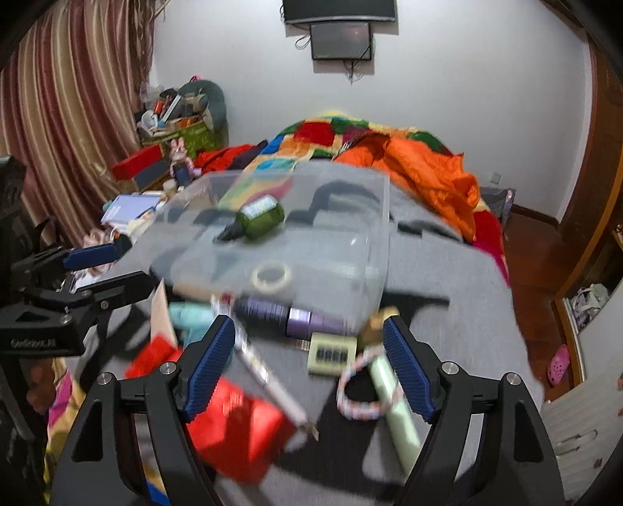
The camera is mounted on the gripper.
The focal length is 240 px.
<question>The spot at (301,445) and the dark green bottle at (259,218): which is further from the camera? Tell me briefly.</question>
<answer>The dark green bottle at (259,218), by depth.</answer>
<question>Length of the straight line joining the spot at (212,63) and the spot at (301,445)? Roughly is fine. Tell me briefly.</question>
<answer>Around 2204 mm, point to point.</answer>
<question>Between the spot at (410,165) and the spot at (460,118), what's closest to the camera? Tell me briefly.</question>
<answer>Looks like the spot at (410,165).</answer>
<question>What's the depth to the spot at (274,56)? Roughly is fine. Tell me briefly.</question>
<answer>About 1260 mm from the camera.</answer>
<question>Guess how far the spot at (435,286) is from the lens. Roughly is fine. Tell me briefly.</question>
<answer>Close to 215 mm.</answer>
<question>From where the camera is, is the spot at (272,342) the more distant one compared to the spot at (212,63)?</question>
<answer>No</answer>
<question>If you stretched a string from the spot at (274,56) straight to the dark green bottle at (259,218), how long would it be? Roughly is fine. Tell me briefly.</question>
<answer>approx 1718 mm</answer>
